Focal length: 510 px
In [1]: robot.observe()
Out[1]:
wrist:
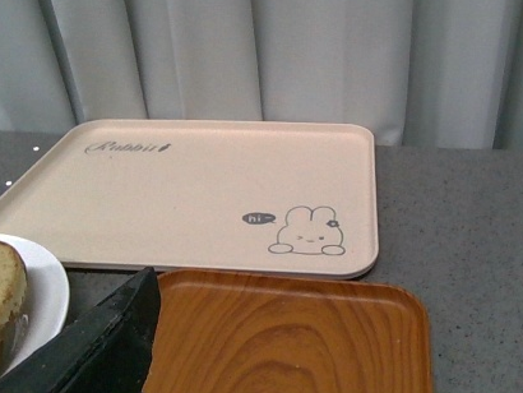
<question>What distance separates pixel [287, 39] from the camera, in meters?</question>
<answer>about 0.566m</answer>
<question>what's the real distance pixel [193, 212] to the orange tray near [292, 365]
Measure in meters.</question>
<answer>about 0.210m</answer>
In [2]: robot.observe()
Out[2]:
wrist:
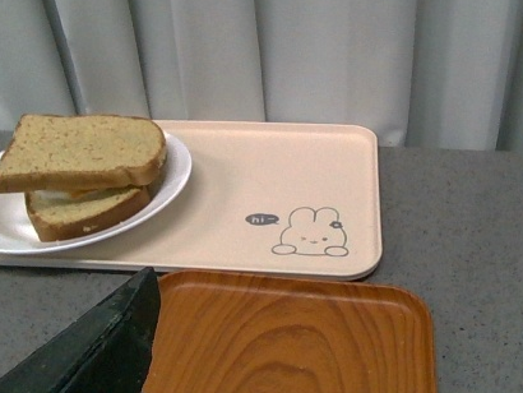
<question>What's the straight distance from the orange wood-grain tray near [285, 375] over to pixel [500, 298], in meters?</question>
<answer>about 0.185m</answer>
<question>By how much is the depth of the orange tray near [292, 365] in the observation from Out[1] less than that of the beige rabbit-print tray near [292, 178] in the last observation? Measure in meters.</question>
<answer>0.199m</answer>
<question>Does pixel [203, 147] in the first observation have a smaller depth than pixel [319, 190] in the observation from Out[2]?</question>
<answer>no</answer>
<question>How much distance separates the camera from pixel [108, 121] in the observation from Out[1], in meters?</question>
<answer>about 0.665m</answer>
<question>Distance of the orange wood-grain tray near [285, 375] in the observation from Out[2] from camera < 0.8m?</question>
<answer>yes</answer>
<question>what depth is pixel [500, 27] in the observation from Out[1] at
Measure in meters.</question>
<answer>about 0.510m</answer>
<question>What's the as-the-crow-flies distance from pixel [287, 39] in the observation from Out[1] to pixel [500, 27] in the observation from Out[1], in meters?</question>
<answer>about 0.233m</answer>
